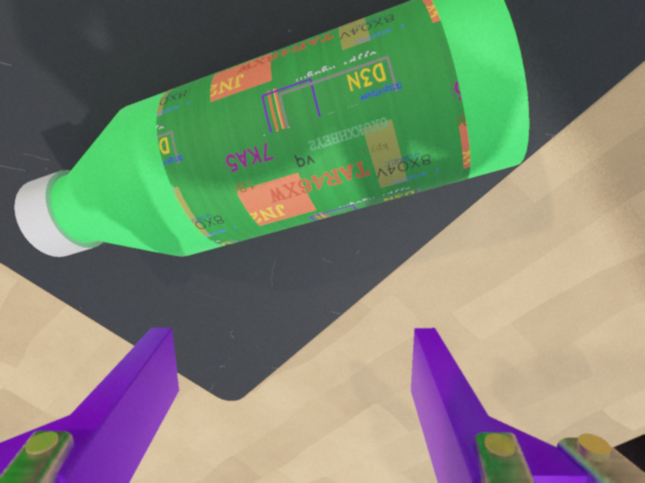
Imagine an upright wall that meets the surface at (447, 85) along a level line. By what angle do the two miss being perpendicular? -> 15°
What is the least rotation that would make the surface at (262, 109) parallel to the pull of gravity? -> 55°
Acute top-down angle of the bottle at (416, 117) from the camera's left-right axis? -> 19°
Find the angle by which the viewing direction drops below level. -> 61°
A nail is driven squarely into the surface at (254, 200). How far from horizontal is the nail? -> 75°
